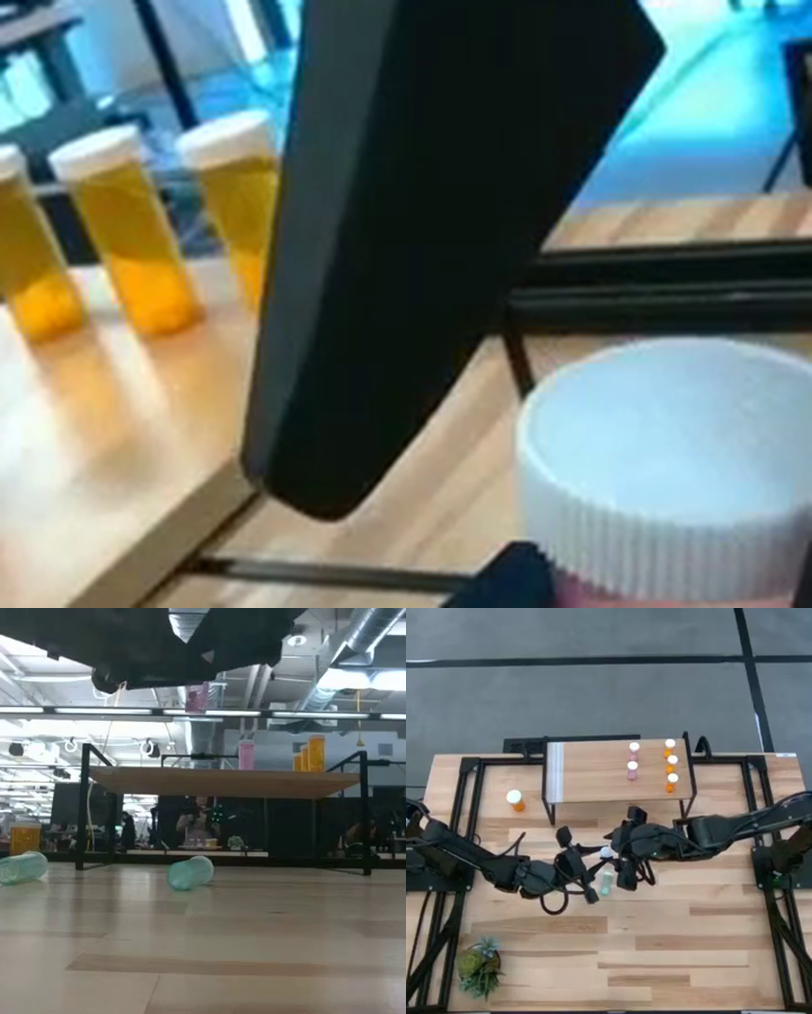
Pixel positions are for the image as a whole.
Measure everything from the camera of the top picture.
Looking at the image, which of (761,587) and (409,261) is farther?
(409,261)

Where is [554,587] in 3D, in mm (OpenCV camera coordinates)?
(12, 22, 92)

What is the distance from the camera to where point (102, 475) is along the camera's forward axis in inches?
12.09

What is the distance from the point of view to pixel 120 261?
38.7 centimetres

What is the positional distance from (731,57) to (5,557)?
3.76m

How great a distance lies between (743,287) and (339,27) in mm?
524

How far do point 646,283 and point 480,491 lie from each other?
179 millimetres

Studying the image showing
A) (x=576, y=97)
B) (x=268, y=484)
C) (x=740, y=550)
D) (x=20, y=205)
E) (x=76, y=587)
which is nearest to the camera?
(x=740, y=550)

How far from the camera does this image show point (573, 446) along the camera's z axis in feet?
0.27

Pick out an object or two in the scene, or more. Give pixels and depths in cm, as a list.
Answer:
- cap [679, 461]: 7.9 cm

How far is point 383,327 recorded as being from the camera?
107 mm

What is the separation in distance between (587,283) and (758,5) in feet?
11.30

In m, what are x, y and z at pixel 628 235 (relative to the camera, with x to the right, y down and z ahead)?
(0.140, -0.042, 0.740)

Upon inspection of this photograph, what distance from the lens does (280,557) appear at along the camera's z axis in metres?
0.54

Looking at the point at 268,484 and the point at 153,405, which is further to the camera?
the point at 153,405

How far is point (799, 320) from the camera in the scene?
1.890 ft

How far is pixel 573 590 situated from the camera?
81 mm

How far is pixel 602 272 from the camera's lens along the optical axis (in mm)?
676
